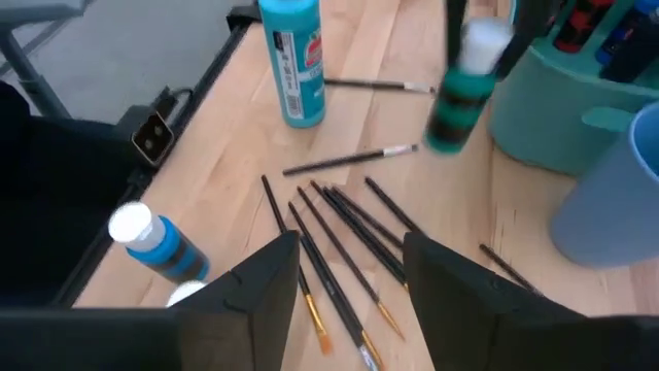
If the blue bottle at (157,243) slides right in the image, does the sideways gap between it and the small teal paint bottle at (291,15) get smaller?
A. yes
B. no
A
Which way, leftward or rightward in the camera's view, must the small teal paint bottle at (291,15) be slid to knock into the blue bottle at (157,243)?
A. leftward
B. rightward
A
